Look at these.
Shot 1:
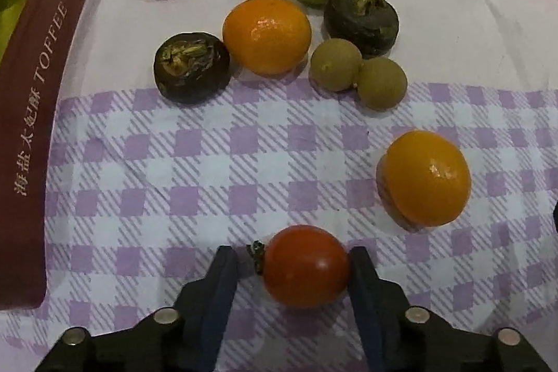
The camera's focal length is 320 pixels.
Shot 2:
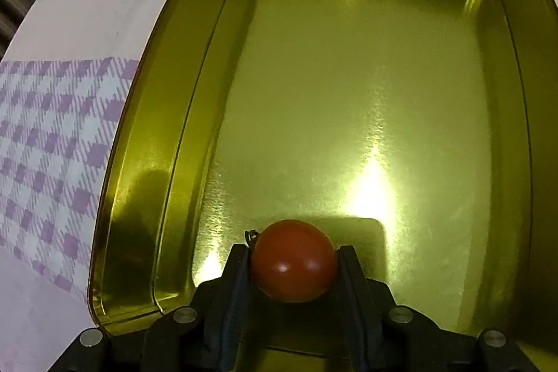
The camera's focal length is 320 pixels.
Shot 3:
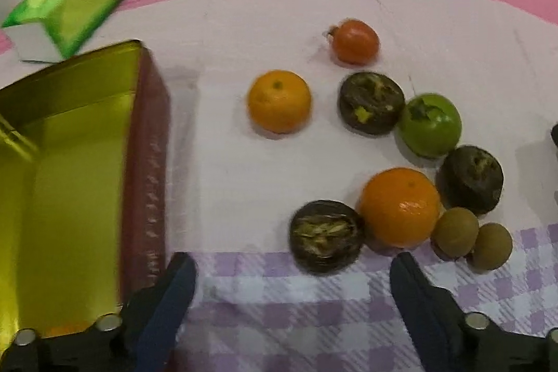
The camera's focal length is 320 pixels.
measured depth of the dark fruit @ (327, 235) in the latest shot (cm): 14.2
